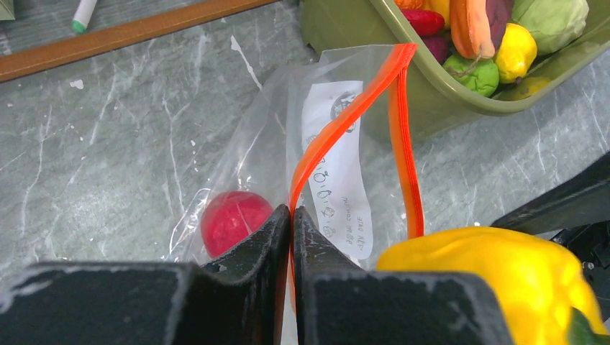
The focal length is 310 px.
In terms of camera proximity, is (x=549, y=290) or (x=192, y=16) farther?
(x=192, y=16)

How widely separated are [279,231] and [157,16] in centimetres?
35.0

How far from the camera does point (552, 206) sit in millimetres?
128

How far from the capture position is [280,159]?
36.3 centimetres

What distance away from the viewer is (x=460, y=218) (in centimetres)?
40.1

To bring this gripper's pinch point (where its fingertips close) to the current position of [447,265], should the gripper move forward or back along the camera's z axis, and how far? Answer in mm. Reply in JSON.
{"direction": "back", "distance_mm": 25}

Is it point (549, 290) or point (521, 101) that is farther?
point (521, 101)

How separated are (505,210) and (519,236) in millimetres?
357

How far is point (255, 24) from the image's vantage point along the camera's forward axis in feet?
1.294

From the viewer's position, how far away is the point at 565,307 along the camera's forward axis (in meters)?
0.107

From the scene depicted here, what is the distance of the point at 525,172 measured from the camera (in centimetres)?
44.2

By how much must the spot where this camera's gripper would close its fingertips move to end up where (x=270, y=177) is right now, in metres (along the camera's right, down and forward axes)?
(-0.033, -0.014, 0.207)

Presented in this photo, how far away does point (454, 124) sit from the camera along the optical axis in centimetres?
29.5

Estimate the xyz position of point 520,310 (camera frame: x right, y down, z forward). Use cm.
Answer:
(7.2, 4.5, 10.2)

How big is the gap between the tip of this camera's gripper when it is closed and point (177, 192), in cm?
22.1

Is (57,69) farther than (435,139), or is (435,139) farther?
(435,139)

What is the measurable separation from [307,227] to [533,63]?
456mm

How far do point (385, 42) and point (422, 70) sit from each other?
4.7 cm

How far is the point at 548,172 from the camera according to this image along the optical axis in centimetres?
45.1

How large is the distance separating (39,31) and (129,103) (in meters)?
0.118

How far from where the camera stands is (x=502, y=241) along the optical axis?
116 millimetres

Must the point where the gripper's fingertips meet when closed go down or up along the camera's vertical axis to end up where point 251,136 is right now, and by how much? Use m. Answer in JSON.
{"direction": "up", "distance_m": 0.061}

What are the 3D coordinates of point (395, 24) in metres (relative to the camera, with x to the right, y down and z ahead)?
(0.070, -0.114, 0.234)

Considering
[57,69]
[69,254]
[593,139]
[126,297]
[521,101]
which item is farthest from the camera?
[593,139]

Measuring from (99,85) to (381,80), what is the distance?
0.325 meters

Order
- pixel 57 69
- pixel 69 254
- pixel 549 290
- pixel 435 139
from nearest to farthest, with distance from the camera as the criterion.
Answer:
pixel 549 290
pixel 69 254
pixel 57 69
pixel 435 139

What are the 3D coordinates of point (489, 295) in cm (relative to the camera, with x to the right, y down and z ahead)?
(2.1, 1.4, 3.5)
